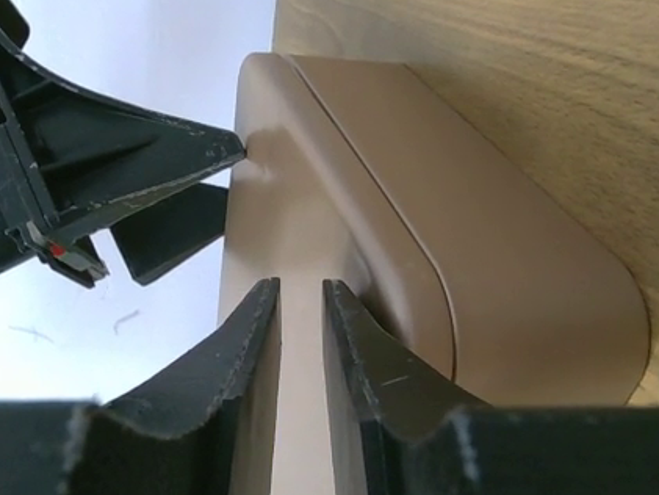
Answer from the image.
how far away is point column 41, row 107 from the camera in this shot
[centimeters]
25.1 cm
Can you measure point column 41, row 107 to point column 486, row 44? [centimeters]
17.9 cm
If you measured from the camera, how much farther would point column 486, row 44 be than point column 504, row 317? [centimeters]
7.6 cm
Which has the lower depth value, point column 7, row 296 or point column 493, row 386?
point column 493, row 386
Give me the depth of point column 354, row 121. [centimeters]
19.6 cm
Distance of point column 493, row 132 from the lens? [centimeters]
20.2 cm
